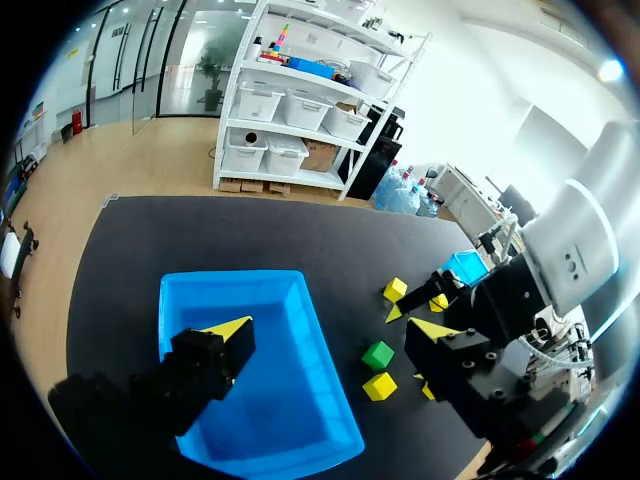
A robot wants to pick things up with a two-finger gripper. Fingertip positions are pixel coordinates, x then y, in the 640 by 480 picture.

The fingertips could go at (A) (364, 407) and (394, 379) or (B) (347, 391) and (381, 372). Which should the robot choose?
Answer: A

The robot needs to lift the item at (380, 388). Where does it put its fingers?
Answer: [[366, 371], [386, 401]]

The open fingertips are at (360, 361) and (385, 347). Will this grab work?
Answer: Yes

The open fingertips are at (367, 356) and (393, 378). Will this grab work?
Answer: No

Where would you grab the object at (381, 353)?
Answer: [[361, 346], [386, 367]]

